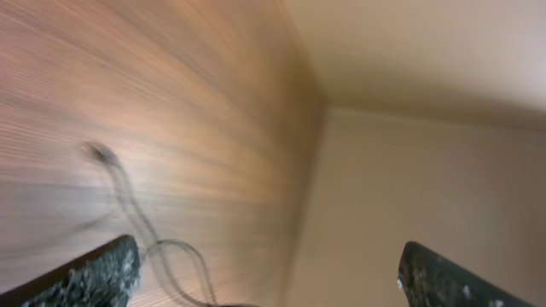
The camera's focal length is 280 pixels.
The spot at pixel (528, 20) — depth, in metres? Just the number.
0.438
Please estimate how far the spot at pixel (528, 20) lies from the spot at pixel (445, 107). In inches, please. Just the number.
15.9
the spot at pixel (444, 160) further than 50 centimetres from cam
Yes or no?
yes
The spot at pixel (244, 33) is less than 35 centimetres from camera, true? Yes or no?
no
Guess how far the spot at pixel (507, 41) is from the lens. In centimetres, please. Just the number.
49.5
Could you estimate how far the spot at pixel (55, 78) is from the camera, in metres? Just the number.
0.213
